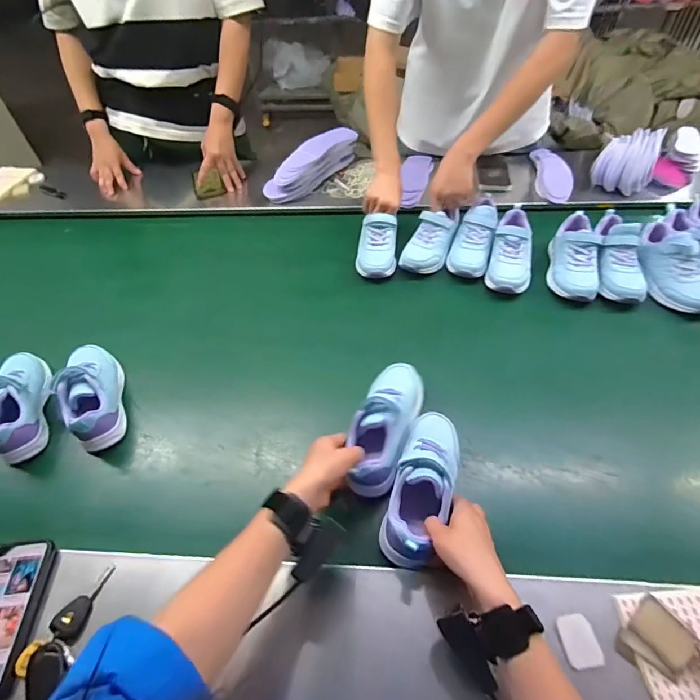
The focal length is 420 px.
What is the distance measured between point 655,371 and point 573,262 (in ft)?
0.833

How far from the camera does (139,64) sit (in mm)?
939

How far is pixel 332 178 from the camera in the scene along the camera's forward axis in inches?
41.52

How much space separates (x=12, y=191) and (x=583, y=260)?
4.445 feet

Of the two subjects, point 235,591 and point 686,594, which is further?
point 686,594

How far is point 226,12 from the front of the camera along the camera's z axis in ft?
2.995

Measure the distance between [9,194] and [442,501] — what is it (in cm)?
128.5

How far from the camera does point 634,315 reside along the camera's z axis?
78.4cm

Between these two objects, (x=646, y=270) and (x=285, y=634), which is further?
(x=646, y=270)

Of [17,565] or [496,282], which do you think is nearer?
[17,565]

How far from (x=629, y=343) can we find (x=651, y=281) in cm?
11.9

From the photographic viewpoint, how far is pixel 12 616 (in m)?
0.485

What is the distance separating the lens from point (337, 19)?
7.705 feet

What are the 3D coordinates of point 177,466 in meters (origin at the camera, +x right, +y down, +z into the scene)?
(-0.255, 0.172, 0.624)

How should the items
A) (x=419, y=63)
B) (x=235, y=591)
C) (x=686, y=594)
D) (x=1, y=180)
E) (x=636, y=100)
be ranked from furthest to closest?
(x=636, y=100) → (x=1, y=180) → (x=419, y=63) → (x=686, y=594) → (x=235, y=591)

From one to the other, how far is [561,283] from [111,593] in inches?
33.02

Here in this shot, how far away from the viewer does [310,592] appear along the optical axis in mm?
535

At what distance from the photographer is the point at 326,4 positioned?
2266 mm

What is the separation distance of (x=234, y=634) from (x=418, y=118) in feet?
3.541

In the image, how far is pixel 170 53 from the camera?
93.8cm

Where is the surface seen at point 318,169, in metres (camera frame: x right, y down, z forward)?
(-0.076, -0.433, 1.011)

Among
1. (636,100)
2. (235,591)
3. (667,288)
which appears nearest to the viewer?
(235,591)

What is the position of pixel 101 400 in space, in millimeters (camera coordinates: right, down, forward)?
(-375, 76, 637)
